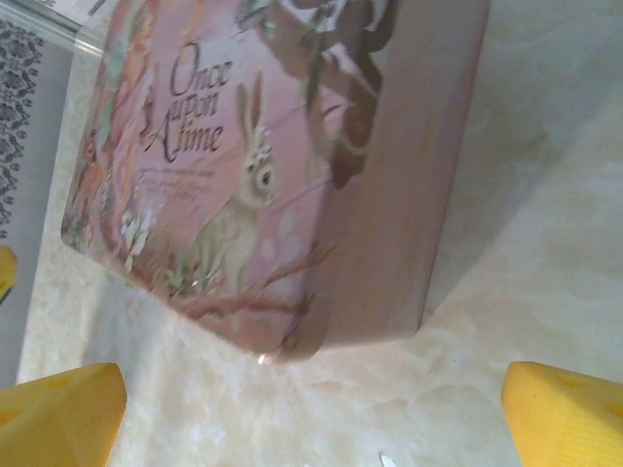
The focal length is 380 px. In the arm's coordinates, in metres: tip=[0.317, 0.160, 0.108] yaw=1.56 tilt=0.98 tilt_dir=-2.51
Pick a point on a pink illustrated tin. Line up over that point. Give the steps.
Pink illustrated tin: pixel (269, 148)
Going straight down, the gripper lands at: (459, 365)
Gap right in the image ≈ -0.023 m
Gap up in the image ≈ 0.073 m
Image right, in the arm's axes = (cos(yaw), sin(yaw)) = (cos(1.56), sin(1.56)) = (0.011, 1.000)
Image up, in the arm's axes = (-sin(yaw), cos(yaw)) = (-1.000, 0.011)
Move = gap right * image right + gap up * image up = -0.023 * (0.011, 1.000) + 0.073 * (-1.000, 0.011) = (-0.073, -0.022) m
Target = tip + move = (0.317, 0.160) + (-0.073, -0.022) = (0.244, 0.138) m
Length of the move = sqrt((-0.073)^2 + (-0.022)^2) = 0.076 m
Lined up before the move (within 0.02 m)? 0.076 >= 0.02, so no
